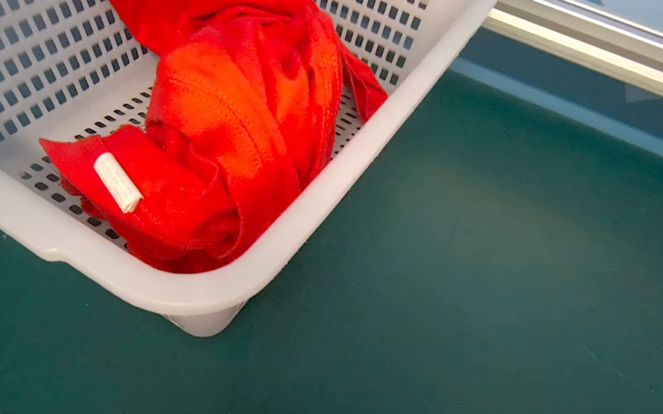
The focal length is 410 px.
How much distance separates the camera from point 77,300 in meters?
0.221

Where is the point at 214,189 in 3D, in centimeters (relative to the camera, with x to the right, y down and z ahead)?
(-5.8, -0.7, 19.9)

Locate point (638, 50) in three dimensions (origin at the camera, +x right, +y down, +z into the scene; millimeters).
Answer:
(232, -107, 353)

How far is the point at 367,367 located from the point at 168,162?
0.489ft

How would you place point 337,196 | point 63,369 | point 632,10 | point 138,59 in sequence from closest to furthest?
1. point 337,196
2. point 63,369
3. point 138,59
4. point 632,10

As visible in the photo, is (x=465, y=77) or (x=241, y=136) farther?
(x=465, y=77)

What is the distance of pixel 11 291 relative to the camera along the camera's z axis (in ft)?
0.713

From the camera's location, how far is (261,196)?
0.670 feet

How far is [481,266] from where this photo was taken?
0.949 ft

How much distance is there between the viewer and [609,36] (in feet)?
1.169

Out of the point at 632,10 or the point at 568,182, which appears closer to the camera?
the point at 568,182

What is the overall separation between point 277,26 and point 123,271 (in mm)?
172

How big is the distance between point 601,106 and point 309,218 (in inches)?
14.56

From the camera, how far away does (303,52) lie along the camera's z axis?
0.252m

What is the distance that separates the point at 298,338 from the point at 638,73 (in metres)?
0.333

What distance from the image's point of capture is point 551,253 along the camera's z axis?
309 millimetres

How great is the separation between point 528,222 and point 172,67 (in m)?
0.265

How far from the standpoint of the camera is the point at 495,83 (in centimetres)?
43.3

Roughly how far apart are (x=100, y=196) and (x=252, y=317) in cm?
10.1

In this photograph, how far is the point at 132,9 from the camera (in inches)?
11.99

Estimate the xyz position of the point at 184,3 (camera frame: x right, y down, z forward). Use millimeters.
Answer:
(-106, -132, 308)

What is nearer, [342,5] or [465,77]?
[342,5]

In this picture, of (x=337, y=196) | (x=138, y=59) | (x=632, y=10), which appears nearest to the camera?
(x=337, y=196)
